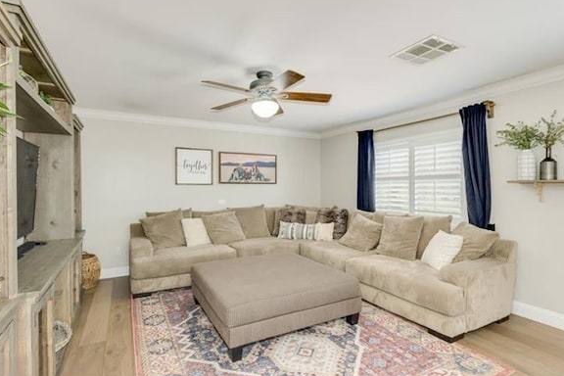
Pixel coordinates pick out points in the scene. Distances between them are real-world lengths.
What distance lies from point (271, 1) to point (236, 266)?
2429mm

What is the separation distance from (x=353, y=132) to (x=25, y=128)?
4560 millimetres

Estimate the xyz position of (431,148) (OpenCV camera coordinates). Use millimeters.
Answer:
(2057, -547, 4136)

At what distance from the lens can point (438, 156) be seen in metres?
4.04

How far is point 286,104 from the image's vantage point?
13.1 feet

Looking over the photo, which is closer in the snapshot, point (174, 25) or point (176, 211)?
point (174, 25)

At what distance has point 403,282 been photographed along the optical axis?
2.88 meters

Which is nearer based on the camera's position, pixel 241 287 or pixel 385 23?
pixel 385 23

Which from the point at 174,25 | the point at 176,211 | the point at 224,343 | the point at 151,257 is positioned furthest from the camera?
the point at 176,211

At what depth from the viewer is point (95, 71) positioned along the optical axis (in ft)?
9.12

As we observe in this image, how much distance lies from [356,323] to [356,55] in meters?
2.44

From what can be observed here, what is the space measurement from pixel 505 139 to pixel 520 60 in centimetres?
91

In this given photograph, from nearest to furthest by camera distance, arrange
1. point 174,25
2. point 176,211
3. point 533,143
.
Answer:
1. point 174,25
2. point 533,143
3. point 176,211

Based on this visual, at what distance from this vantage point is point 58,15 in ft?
6.08

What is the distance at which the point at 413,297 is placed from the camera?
278 cm

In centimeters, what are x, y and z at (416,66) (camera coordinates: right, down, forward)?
(124, -113, 277)

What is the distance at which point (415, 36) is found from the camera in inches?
87.4

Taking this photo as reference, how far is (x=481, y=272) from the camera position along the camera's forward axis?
268 cm

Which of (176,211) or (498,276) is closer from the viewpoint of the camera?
(498,276)

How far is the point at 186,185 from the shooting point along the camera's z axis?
4849 mm

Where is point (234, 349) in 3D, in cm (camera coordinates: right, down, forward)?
(-36, 120, 220)

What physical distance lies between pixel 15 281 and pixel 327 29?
7.61 ft

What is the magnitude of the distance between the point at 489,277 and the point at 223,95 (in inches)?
131
